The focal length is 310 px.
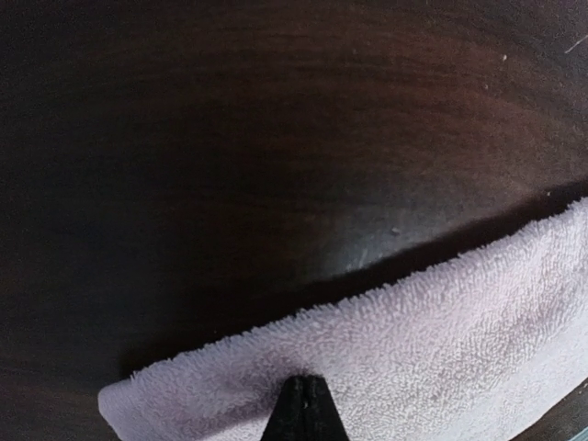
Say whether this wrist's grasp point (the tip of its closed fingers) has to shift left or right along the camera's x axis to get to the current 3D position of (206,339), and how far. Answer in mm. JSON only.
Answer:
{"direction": "left", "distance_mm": 29}

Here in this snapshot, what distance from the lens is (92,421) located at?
91 mm

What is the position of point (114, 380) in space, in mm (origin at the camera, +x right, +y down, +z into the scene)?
(-66, 53, 86)

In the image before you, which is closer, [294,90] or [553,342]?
[294,90]

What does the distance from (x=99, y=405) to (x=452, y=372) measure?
130 mm

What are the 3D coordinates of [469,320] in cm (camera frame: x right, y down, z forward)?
(5.6, 3.0, 9.1)

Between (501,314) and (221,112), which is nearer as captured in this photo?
(221,112)

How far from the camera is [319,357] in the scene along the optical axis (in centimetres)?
8.6

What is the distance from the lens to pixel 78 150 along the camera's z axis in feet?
0.209

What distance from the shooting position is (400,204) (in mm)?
81

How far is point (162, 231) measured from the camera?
0.242 feet

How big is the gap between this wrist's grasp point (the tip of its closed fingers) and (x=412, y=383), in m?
0.038

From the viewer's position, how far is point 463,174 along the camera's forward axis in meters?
0.081

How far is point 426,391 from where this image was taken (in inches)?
3.77

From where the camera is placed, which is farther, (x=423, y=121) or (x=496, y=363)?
(x=496, y=363)

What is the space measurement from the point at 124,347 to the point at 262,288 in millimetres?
51

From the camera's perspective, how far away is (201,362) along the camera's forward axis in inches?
3.25

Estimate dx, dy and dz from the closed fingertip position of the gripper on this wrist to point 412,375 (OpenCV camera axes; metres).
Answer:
(0.037, -0.003, 0.000)

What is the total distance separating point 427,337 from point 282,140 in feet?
0.244

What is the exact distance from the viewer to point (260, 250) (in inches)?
3.11

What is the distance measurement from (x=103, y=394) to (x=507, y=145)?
0.526 ft

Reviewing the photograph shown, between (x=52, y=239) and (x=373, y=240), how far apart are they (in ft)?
0.302

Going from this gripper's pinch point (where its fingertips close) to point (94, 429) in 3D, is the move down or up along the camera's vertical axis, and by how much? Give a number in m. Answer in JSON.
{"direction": "down", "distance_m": 0.033}

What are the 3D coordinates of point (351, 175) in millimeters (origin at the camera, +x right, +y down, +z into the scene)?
(13, -14, 76)
